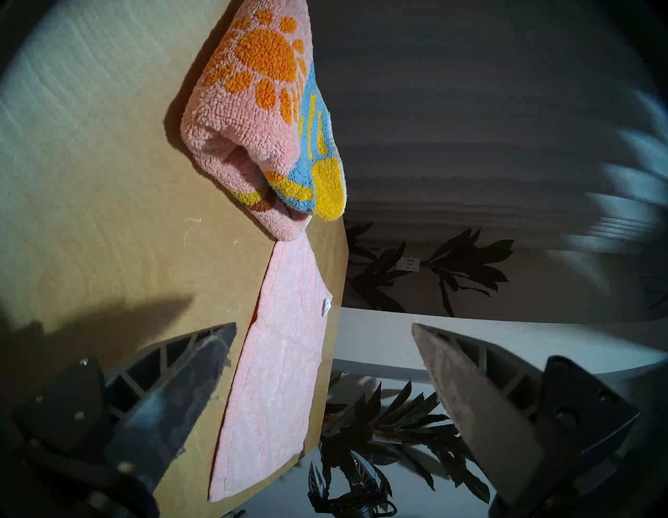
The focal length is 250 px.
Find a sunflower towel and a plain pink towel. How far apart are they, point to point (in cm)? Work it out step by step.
Sunflower towel: at (267, 119), depth ≈ 14.0 cm
Plain pink towel: at (278, 369), depth ≈ 32.1 cm
Offset across the image ≈ 22.6 cm
Depth offset = 32.1 − 14.0 = 18.1 cm
Straight-line distance = √(offset across the image² + depth offset²) = √(22.6² + 18.1²) = 29.0 cm
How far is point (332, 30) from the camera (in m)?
0.71
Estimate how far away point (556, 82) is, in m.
0.67
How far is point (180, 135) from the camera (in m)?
0.15
